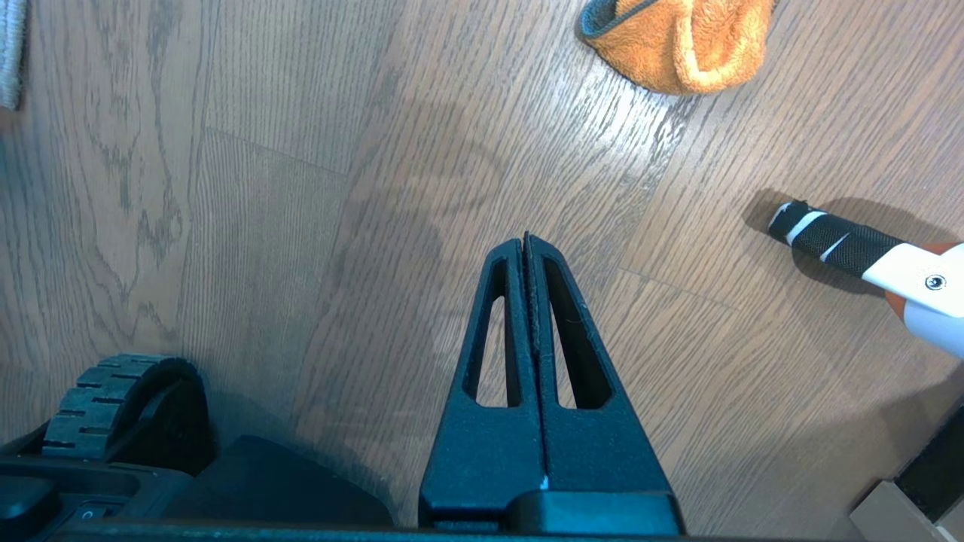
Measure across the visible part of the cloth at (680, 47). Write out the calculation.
True span ≈ 11.8 cm
Opposite edges: (591, 47), (765, 47)
Apparent span = 765 − 591 = 174 px
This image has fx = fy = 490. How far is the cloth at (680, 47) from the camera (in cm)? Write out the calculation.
Distance from the camera = focal length × true span / apparent span = 490 × 11.8 / 174 = 33.2 cm
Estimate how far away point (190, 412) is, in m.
0.478
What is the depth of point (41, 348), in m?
0.495
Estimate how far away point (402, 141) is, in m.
0.405
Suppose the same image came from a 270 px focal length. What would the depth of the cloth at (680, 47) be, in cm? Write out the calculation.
Distance from the camera = focal length × true span / apparent span = 270 × 11.8 / 174 = 18.3 cm
